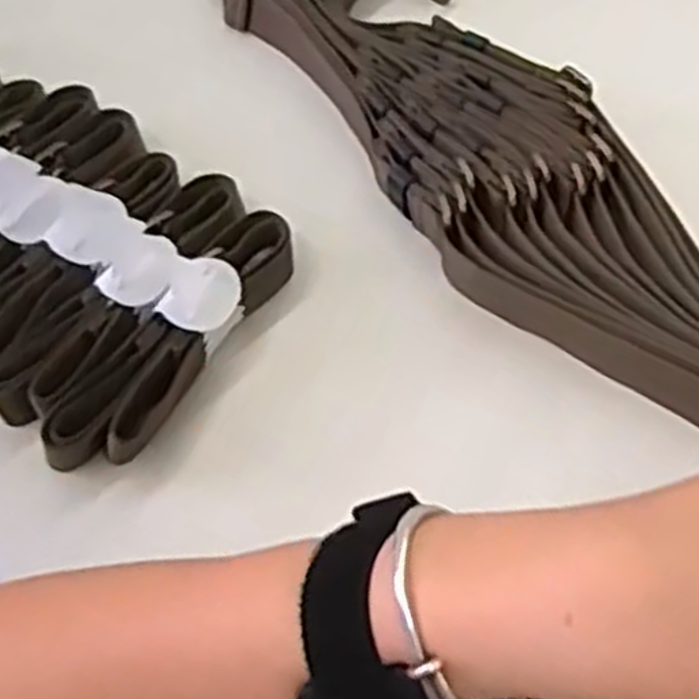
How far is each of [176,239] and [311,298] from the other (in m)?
0.089

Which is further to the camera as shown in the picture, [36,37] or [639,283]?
[36,37]

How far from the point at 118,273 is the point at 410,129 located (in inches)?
8.37

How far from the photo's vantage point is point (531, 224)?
60.3cm

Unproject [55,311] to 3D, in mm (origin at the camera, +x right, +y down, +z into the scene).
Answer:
(-169, -20, 579)

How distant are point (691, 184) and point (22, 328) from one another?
0.436 m

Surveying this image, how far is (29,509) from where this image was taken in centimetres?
53.6

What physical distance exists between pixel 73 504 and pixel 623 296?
337mm

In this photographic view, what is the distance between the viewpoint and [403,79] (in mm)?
675

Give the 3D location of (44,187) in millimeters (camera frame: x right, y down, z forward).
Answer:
(-182, -96, 606)

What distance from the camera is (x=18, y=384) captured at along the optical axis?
55.7 centimetres

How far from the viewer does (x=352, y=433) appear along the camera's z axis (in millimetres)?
591

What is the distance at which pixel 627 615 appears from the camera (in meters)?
0.200

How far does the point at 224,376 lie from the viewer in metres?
0.590

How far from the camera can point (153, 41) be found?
0.902 m

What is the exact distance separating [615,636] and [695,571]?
2.2 cm

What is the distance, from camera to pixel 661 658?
200 millimetres

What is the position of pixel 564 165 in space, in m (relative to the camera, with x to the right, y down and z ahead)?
(0.138, -0.116, 0.622)

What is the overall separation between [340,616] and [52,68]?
2.367ft
